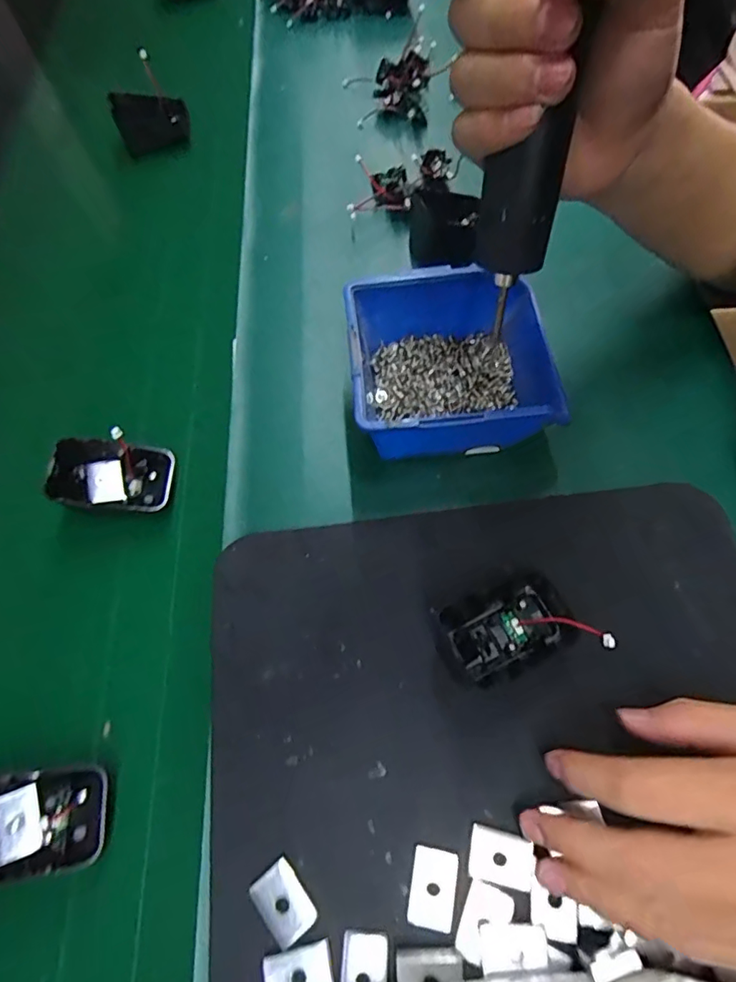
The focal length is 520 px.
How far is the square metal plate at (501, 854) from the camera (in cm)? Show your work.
Opposite edges: (469, 849), (535, 868)
Real span ≈ 3.1 cm
Span in the image = √((535 − 469)² + (868 − 849)²) = 69 px
Depth = focal length × real span ÷ span in the image = 520 × 3.1 ÷ 69 = 23.4 cm
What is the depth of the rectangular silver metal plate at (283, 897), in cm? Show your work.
Opposite edges: (266, 870), (304, 935)
Real span ≈ 3.4 cm
Span in the image = √((304 − 266)² + (935 − 870)²) = 75 px
Depth = focal length × real span ÷ span in the image = 520 × 3.4 ÷ 75 = 23.6 cm
